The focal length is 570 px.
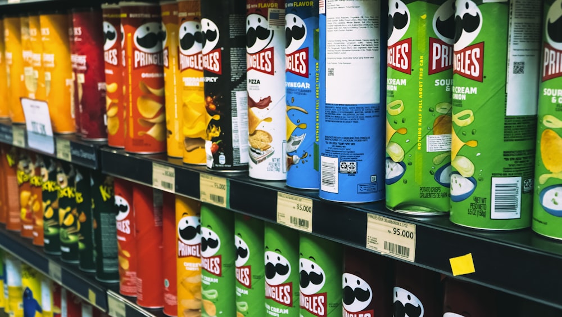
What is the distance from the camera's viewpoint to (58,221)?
6.71 ft

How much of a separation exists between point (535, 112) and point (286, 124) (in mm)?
471

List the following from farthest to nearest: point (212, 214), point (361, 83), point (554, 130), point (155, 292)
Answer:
1. point (155, 292)
2. point (212, 214)
3. point (361, 83)
4. point (554, 130)

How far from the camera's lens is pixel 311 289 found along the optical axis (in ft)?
3.51

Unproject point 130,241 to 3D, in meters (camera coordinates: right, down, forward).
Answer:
(-0.43, 0.24, 1.65)

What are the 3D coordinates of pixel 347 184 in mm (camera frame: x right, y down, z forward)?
(109, 43, 936)

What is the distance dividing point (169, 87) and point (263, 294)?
0.58 m

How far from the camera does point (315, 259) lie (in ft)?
3.47

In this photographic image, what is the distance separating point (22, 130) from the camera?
2.09 meters

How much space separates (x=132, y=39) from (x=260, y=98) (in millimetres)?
522

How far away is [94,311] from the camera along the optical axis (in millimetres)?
1974

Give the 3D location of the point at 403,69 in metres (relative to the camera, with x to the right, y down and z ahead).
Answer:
(0.18, -0.13, 0.85)

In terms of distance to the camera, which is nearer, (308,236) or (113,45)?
(308,236)

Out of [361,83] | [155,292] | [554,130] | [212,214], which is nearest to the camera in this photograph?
[554,130]

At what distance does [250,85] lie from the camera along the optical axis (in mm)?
1159

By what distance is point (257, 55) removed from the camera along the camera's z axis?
1.13 meters

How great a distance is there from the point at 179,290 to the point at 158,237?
0.18m

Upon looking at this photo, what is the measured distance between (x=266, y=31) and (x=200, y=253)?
0.59m

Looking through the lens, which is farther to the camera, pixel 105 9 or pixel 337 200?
pixel 105 9

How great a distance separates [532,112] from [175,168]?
0.85 meters

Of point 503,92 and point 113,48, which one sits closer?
point 503,92

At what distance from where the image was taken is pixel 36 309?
232 cm

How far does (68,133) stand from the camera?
6.37ft
